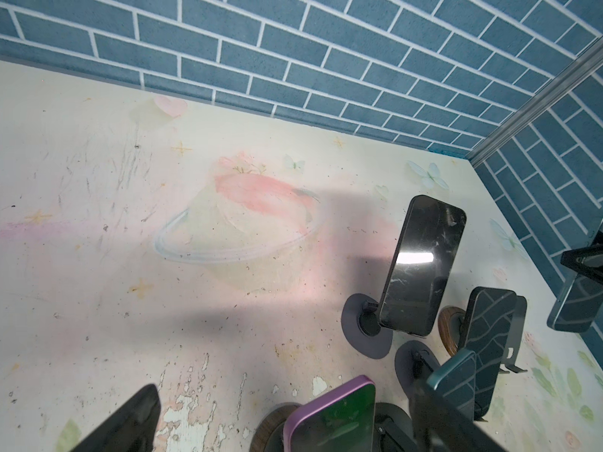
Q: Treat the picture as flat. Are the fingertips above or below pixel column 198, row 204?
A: In the picture, the fingertips are below pixel column 198, row 204.
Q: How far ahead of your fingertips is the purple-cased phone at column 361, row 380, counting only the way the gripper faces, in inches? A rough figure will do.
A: 2 in in the pointing direction.
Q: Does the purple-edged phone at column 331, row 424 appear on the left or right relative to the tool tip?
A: Should be right.
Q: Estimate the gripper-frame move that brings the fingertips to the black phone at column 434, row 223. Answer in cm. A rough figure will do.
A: It's 18 cm right, 2 cm down and 21 cm forward in the gripper's frame.
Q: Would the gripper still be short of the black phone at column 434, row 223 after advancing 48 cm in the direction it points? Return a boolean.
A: false
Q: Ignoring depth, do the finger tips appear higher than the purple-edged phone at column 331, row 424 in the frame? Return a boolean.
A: True.
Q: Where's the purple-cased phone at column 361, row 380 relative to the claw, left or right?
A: right
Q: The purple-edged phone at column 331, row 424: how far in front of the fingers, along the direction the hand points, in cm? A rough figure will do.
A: The purple-edged phone at column 331, row 424 is 4 cm ahead.
